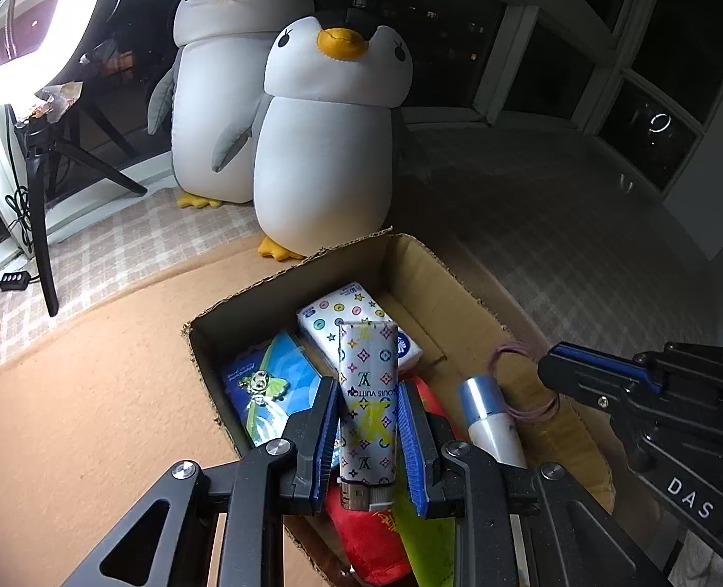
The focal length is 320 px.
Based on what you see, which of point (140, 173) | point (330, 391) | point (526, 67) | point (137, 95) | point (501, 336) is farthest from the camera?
point (526, 67)

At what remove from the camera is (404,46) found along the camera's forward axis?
0.552 ft

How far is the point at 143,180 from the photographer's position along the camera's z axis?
332 mm

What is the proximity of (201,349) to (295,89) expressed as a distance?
0.175 m

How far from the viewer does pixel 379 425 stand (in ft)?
0.368

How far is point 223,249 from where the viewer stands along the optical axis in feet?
0.940

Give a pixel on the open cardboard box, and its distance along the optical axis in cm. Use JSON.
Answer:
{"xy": [420, 267], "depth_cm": 23.5}

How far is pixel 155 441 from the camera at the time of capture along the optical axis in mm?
174

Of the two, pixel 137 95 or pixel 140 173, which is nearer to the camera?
pixel 137 95

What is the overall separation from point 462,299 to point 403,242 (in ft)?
0.205

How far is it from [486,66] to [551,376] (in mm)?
716

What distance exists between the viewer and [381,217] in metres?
0.267

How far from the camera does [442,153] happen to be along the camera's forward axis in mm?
485

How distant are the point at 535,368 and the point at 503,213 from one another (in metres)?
0.287

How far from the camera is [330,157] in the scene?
20.1cm

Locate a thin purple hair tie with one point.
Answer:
(514, 347)

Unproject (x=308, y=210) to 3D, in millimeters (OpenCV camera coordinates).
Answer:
(-39, -61, 227)

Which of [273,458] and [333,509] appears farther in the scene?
[333,509]

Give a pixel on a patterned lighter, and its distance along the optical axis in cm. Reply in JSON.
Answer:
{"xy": [367, 406], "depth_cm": 11.3}

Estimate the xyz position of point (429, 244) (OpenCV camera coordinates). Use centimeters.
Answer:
(7.3, -5.3, 33.2)
